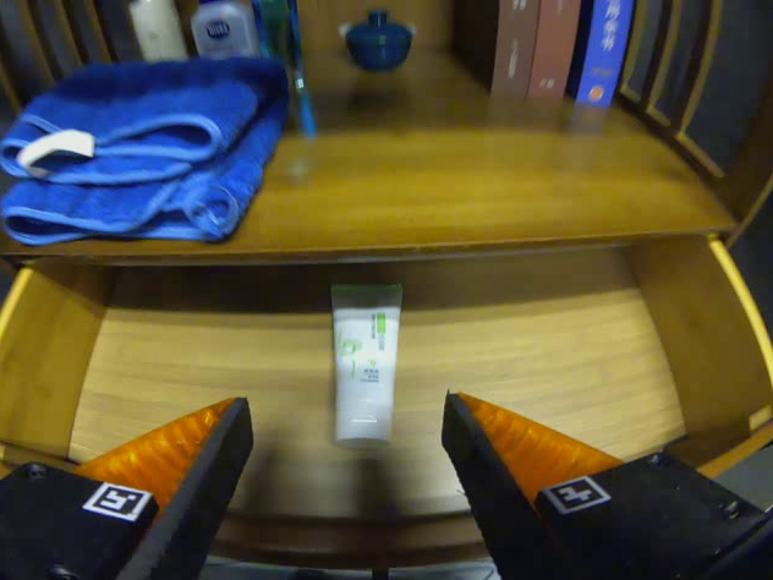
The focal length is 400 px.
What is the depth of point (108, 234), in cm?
20.4
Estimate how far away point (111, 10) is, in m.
0.31
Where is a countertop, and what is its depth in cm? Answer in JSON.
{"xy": [484, 176], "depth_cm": 23.3}
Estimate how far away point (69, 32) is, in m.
0.25
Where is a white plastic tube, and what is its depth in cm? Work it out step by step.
Pixel: (366, 364)
Endpoints: (334, 366), (395, 366)
Apparent size = 395 - 334 = 61 px
Real size ≈ 4.1 cm
Distance from the camera = focal length · real size / apparent size = 400 · 4.1 / 61 = 26.9 cm
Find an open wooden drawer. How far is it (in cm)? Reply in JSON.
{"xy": [533, 360], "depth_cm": 25.3}
